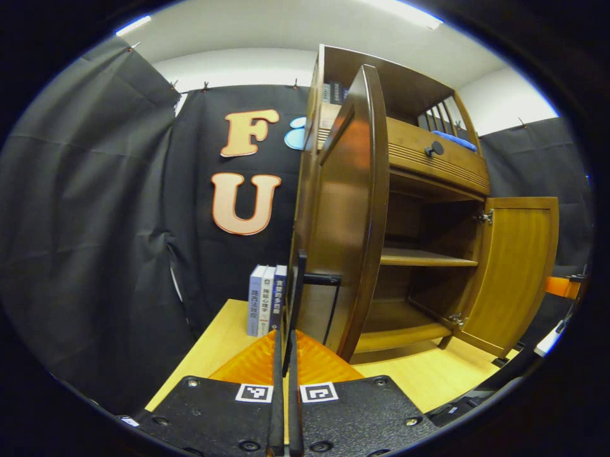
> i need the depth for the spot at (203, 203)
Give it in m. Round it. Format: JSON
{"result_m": 0.95}
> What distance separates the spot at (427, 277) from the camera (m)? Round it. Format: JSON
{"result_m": 0.75}
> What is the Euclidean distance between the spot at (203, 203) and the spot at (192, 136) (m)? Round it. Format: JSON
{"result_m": 0.46}
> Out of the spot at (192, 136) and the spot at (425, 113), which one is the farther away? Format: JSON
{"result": "spot at (192, 136)"}
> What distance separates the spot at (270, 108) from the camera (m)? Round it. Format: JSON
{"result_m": 0.93}
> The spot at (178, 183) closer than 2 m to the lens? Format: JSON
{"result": true}
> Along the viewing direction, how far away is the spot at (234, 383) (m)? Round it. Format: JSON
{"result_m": 0.06}
